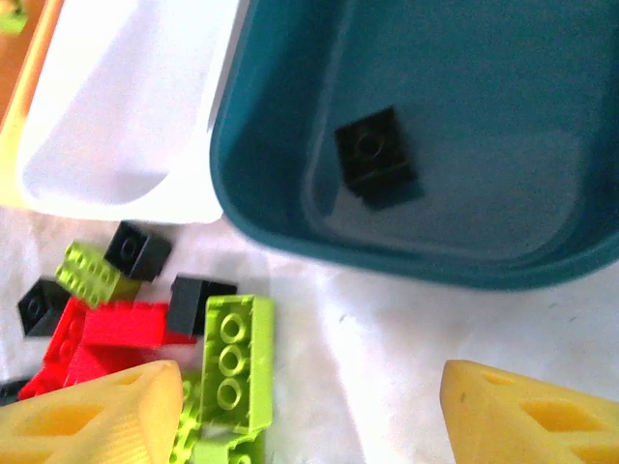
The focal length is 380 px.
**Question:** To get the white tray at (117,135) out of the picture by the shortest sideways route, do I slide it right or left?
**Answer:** left

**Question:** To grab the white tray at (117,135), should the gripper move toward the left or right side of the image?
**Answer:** left

